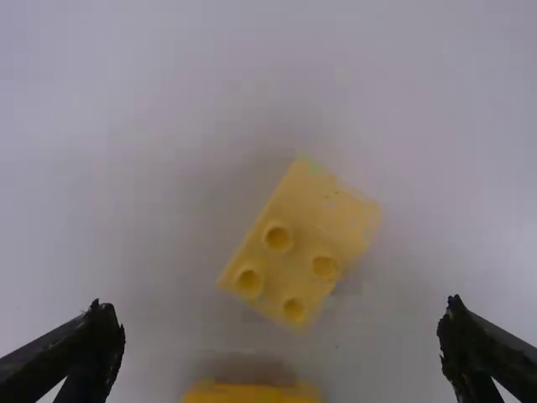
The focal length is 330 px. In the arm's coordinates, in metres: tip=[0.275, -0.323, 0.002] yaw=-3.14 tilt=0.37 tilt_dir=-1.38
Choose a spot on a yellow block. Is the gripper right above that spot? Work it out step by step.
Yellow block: at (290, 252)
Spot straight below the gripper: (279, 312)
Gap right in the picture ≈ 0.003 m
Gap up in the picture ≈ 0.020 m
Picture right, in the arm's axes = (cos(yaw), sin(yaw)) = (cos(-3.14), sin(-3.14)) = (-1.000, -0.002)
Picture up, in the arm's axes = (-sin(yaw), cos(yaw)) = (0.002, -1.000)
Move = gap right × picture right + gap up × picture up = 0.003 × (-1.000, -0.002) + 0.020 × (0.002, -1.000) = (-0.003, -0.020) m
New position = tip + move = (0.275, -0.323) + (-0.003, -0.020) = (0.272, -0.343) m
Distance to move = √((-0.003)² + (-0.020)²) = 0.02022 m
Lined up (within 0.02 m)? 0.02022 ≥ 0.02, so no
